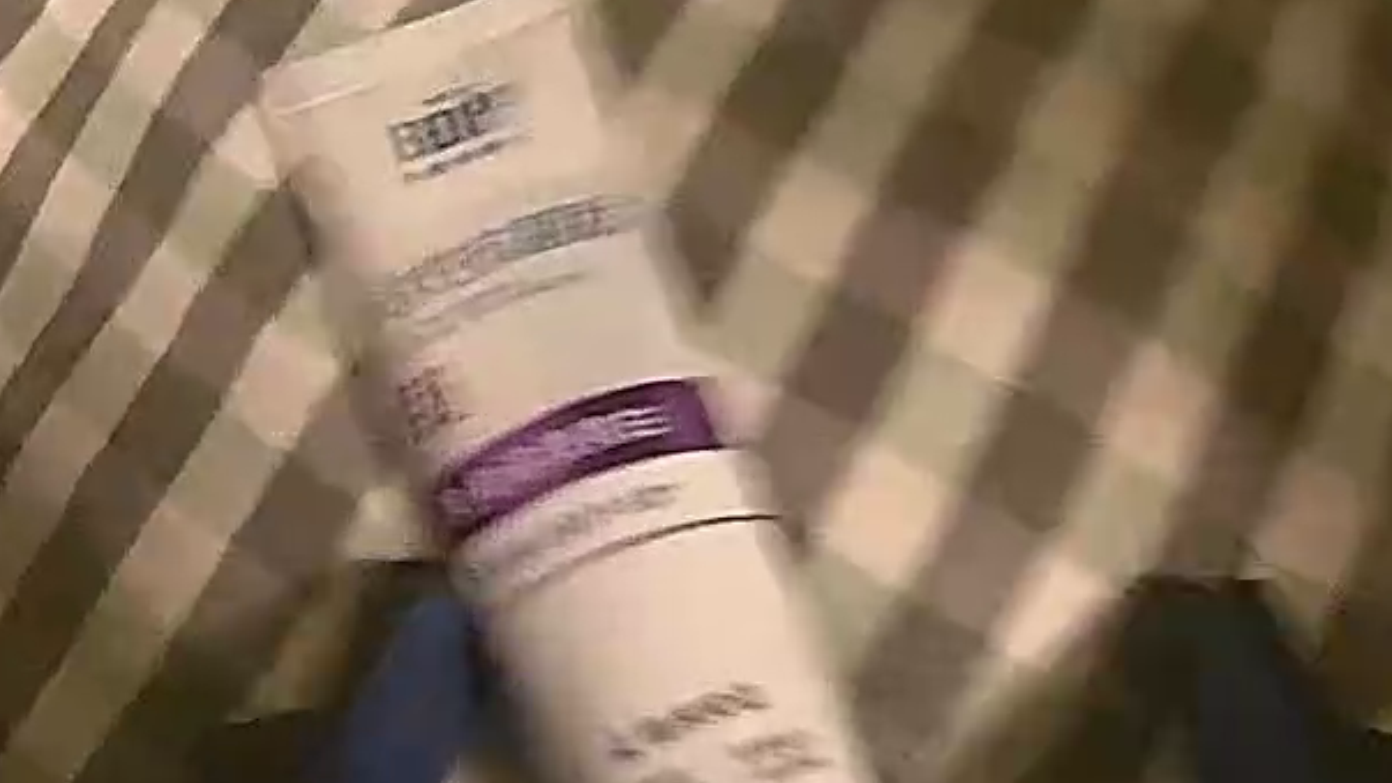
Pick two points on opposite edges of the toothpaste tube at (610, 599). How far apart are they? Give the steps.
Physical size ~ 2.6 cm
Endpoints: (492, 647), (781, 531)
Size in pixels = sqrt((781 - 492)**2 + (647 - 531)**2) = 311 px
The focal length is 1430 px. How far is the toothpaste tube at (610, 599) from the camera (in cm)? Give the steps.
Distance from the camera = focal length * physical size / size in pixels = 1430 * 2.6 / 311 = 12.0 cm
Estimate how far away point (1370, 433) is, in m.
0.121
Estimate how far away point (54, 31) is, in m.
0.146
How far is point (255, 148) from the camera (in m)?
0.138
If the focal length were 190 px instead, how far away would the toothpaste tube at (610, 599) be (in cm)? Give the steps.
Distance from the camera = focal length * physical size / size in pixels = 190 * 2.6 / 311 = 1.6 cm
